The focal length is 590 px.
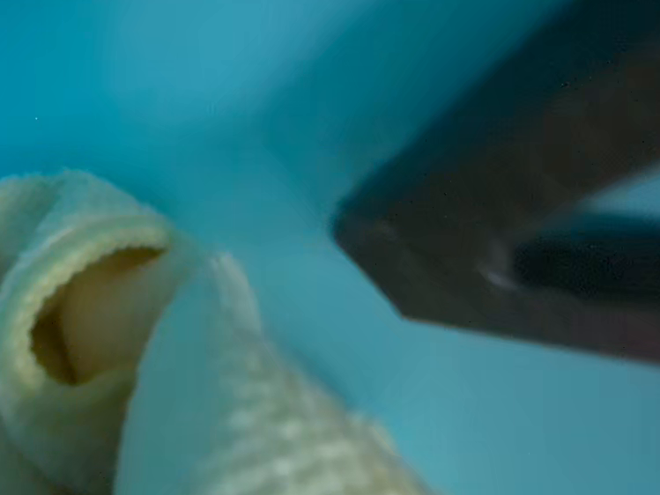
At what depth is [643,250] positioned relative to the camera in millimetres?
68

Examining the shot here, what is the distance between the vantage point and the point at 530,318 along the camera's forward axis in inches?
2.85

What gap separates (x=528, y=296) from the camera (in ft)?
0.231

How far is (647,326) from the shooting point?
0.068 metres

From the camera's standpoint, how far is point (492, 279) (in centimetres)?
7.0

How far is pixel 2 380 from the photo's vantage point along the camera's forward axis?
3.19 inches
